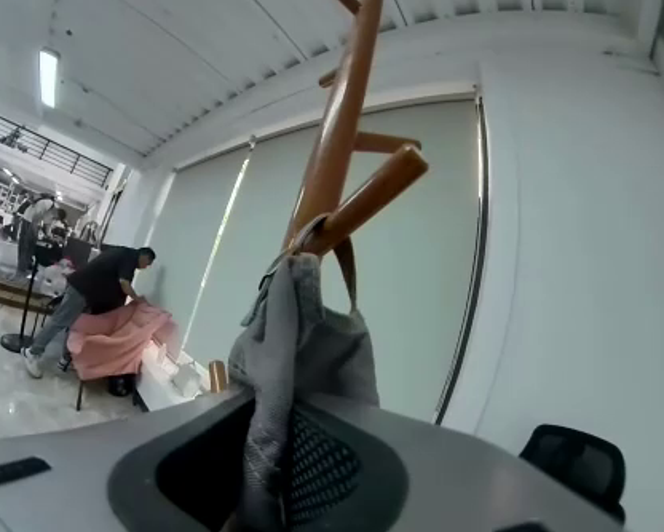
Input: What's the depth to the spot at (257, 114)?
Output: 1992 millimeters
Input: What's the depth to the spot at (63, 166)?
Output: 4400 millimeters
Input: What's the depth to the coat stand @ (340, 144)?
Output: 193 millimeters
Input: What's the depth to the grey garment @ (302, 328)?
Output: 111 millimeters
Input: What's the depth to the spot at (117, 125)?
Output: 2523 millimeters
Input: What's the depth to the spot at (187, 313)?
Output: 1933 millimeters
